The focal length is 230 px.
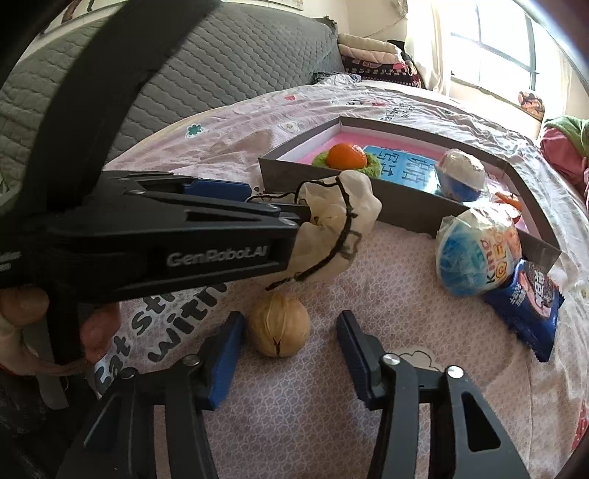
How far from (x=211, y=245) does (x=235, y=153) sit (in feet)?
0.983

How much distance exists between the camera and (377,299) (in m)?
0.125

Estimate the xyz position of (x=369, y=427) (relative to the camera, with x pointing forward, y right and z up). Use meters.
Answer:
(0.079, 0.036, -0.079)

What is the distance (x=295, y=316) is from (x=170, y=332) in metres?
0.083

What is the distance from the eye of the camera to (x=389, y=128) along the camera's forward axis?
0.299 meters

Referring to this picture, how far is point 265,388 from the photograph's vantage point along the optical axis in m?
0.098

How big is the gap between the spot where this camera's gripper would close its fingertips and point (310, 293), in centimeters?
1.9

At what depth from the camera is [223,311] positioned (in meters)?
0.134

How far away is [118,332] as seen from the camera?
0.407 feet

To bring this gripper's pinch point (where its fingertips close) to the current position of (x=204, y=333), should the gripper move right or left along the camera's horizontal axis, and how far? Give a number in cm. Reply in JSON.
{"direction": "left", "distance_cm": 5.4}

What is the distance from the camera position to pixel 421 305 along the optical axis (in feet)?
0.382

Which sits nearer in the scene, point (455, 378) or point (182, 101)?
point (455, 378)

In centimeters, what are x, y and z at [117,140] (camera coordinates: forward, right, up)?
(42.8, -49.2, 33.2)

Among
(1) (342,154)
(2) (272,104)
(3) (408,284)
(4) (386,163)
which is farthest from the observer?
(2) (272,104)

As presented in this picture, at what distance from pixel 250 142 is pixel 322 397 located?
0.347m

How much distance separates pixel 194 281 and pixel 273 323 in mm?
53

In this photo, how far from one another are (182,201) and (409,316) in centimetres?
12.7

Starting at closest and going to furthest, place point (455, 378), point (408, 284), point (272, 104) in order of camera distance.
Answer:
point (455, 378), point (408, 284), point (272, 104)

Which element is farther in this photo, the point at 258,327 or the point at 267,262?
the point at 258,327

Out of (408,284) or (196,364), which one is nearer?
(196,364)

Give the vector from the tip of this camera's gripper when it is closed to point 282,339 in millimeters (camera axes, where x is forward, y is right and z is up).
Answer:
(-27, -6, -2)

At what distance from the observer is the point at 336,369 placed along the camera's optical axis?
4.06 inches

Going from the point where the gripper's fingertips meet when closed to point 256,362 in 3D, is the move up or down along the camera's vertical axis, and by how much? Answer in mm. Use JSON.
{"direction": "down", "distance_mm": 18}

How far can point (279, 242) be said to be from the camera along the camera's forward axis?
8.3 cm

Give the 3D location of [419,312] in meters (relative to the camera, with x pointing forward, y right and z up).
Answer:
(0.114, 0.074, -0.032)

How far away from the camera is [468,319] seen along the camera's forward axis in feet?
0.338

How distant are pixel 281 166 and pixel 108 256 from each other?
17.9cm
